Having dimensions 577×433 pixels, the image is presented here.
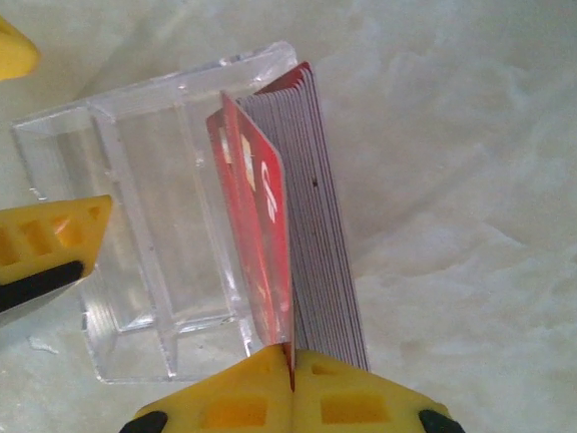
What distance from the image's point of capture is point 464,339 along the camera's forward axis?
0.619 feet

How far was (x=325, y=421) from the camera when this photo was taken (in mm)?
71

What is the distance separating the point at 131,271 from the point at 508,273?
0.18 meters

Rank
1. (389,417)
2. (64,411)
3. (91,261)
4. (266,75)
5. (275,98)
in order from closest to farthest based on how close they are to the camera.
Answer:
(389,417), (275,98), (91,261), (266,75), (64,411)

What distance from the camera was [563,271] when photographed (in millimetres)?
178

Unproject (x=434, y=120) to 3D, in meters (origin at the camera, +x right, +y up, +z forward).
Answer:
(0.062, 0.041, 0.167)

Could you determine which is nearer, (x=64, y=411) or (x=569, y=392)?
(x=569, y=392)

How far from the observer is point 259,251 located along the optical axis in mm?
99

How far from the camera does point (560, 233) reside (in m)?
0.17

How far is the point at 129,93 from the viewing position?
16.8 centimetres

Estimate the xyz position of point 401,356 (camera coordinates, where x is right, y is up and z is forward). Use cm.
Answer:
(5.6, -6.9, 19.3)

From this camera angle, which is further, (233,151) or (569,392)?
(569,392)

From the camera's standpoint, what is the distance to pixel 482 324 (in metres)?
0.19

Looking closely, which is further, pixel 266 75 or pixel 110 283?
pixel 110 283

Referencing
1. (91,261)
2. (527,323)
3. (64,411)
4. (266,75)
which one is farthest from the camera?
(64,411)

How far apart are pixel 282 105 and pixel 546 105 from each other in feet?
0.43

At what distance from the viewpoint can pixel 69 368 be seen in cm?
20.7

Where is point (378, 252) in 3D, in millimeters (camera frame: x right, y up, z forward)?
(41, -16, 182)

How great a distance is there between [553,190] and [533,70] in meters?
0.05

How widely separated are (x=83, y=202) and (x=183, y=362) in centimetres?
10.7

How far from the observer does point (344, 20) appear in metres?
0.16

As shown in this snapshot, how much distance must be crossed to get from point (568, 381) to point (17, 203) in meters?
0.28

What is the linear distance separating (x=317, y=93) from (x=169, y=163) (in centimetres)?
10.4
